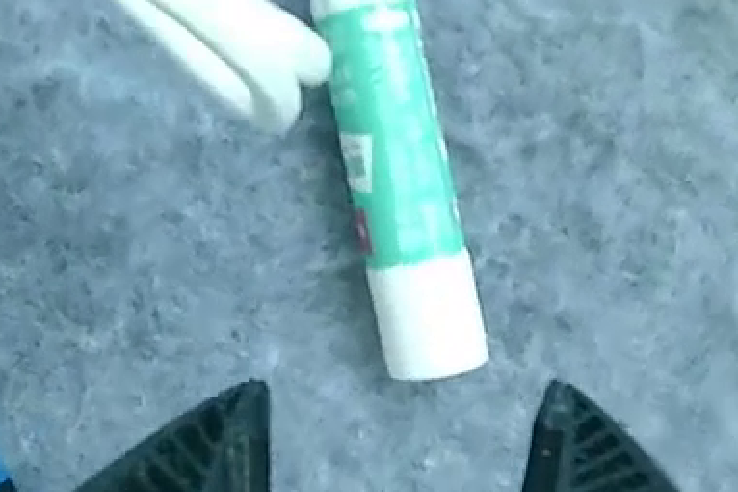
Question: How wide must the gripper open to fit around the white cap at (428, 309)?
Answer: 1.9 centimetres

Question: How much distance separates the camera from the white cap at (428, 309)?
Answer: 16.0 centimetres

